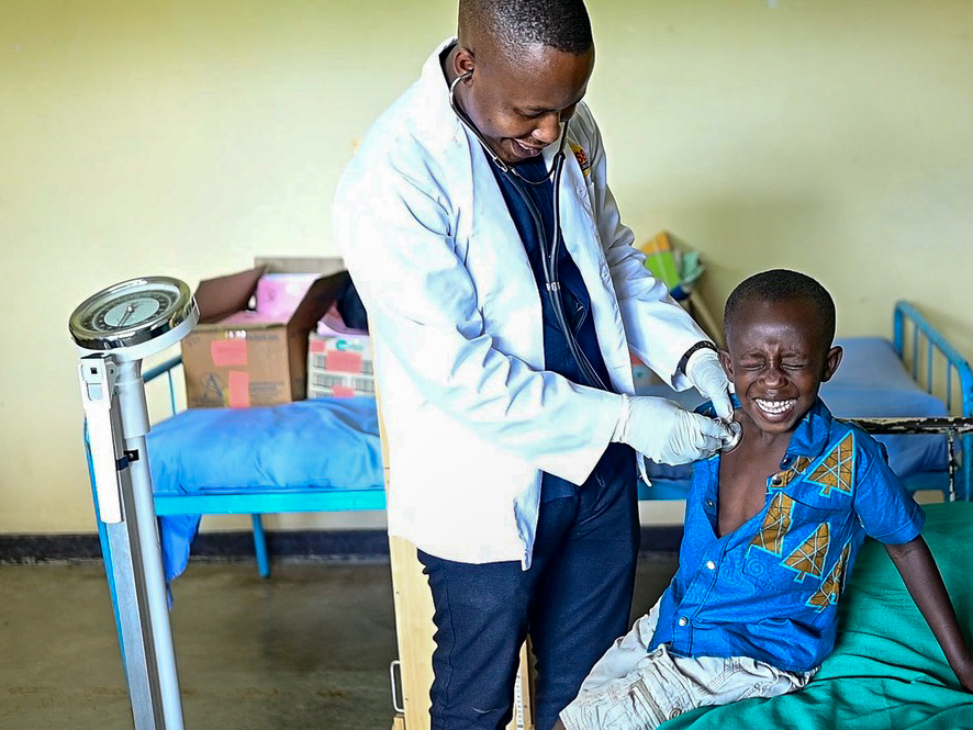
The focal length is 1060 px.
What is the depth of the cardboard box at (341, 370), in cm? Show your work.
Edges: (307, 365), (372, 366)
Real span ≈ 22.9 cm
Apparent span = √((372 - 307)² + (366 - 365)²) = 65 px
Distance from the camera = focal length × real span / apparent span = 1060 × 22.9 / 65 = 373.4 cm
